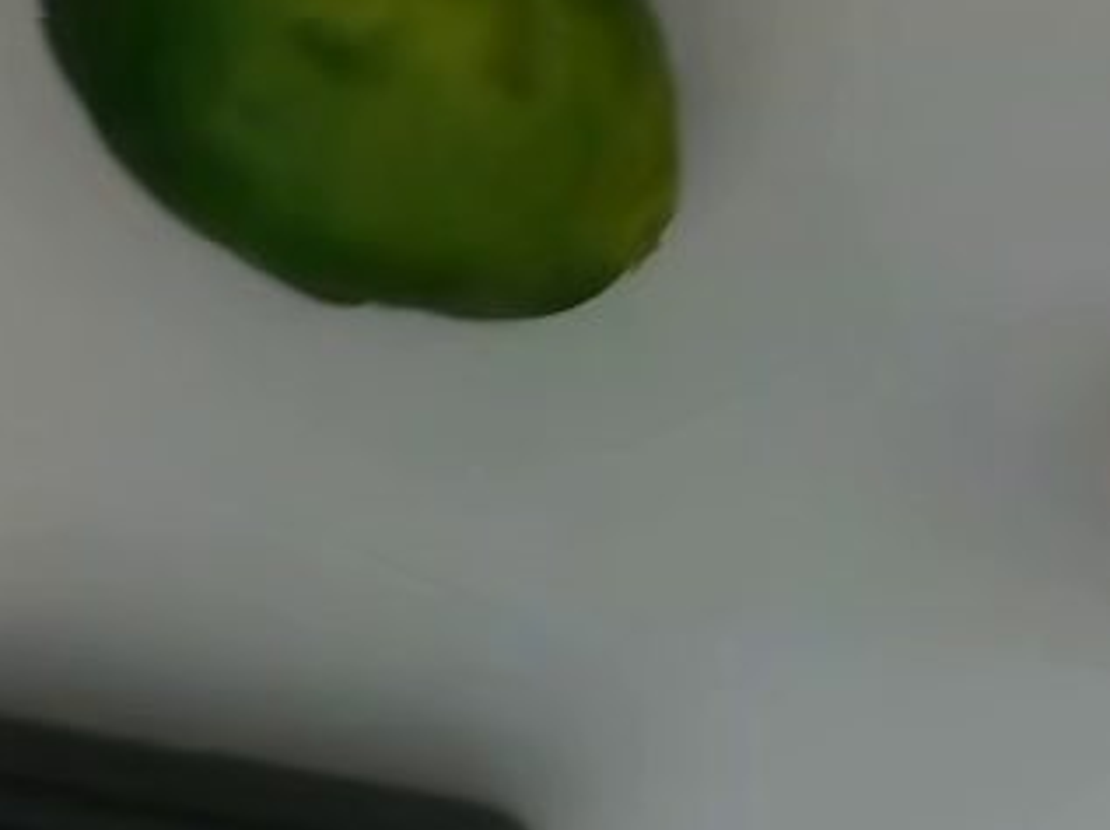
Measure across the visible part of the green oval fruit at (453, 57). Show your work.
Physical size ≈ 7.9 cm
Endpoints: (54, 57), (670, 57)
Size in the image = 670 - 54 = 616 px
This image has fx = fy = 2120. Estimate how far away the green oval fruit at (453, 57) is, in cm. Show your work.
Depth = focal length * physical size / size in the image = 2120 * 7.9 / 616 = 27.2 cm
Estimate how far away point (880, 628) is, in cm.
33.1
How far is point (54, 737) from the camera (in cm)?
32.8
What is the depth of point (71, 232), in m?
0.318
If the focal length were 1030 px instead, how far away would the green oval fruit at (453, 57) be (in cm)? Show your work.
Depth = focal length * physical size / size in the image = 1030 * 7.9 / 616 = 13.2 cm
